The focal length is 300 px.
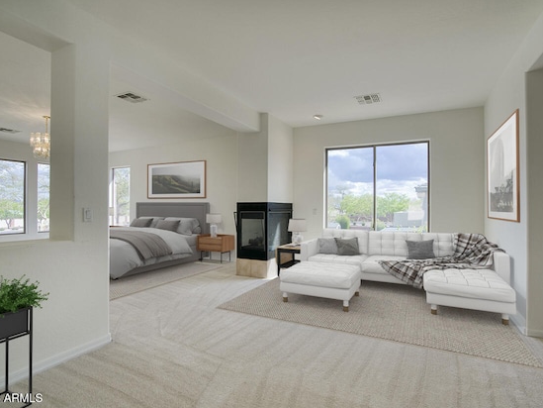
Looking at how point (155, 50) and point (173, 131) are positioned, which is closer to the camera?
point (155, 50)

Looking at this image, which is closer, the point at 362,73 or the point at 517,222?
the point at 517,222

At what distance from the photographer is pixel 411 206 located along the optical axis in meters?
5.35

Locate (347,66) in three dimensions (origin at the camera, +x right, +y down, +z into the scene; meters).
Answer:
(0.90, -1.61, 3.49)

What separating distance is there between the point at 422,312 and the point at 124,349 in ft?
9.95

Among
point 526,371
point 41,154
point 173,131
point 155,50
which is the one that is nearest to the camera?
point 526,371

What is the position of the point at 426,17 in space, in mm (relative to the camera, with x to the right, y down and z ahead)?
(1351, -1616, 2535)

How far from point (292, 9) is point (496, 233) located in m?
3.75

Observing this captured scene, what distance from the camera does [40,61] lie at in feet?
11.4

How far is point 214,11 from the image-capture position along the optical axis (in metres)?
2.55

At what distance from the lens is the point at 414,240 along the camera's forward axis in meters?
4.62

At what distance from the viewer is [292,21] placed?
2.65 metres

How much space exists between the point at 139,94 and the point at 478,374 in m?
4.96

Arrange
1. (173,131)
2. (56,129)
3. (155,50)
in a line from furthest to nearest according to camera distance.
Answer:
(173,131)
(155,50)
(56,129)

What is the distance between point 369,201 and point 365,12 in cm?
373

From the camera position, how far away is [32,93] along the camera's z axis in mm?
4410

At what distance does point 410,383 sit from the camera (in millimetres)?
1962

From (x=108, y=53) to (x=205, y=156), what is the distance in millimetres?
4591

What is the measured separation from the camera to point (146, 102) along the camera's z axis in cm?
474

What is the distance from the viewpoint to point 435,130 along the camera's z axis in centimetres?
504

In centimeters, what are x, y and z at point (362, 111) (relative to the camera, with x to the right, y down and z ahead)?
(158, -159, 509)

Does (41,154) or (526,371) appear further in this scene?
(41,154)

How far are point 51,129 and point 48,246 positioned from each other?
0.99 meters
